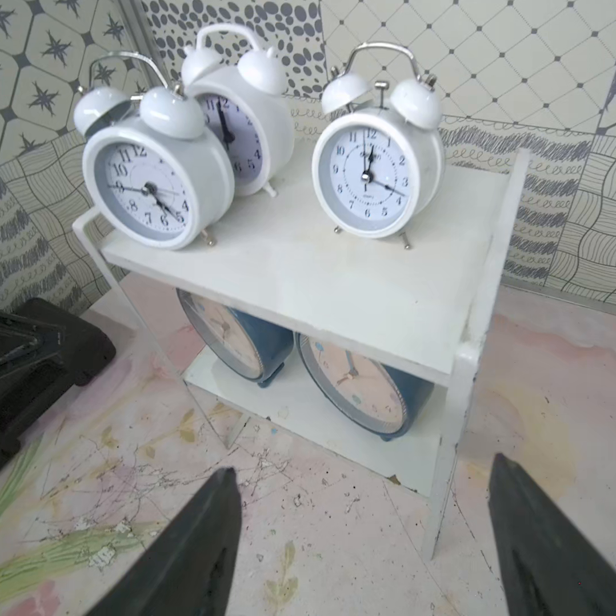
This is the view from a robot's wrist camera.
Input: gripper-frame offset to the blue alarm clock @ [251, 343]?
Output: 97 millimeters to the left, 113 millimeters down and 203 millimeters forward
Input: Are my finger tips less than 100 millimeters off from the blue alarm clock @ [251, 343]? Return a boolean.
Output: False
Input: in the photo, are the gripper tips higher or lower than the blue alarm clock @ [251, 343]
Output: Lower
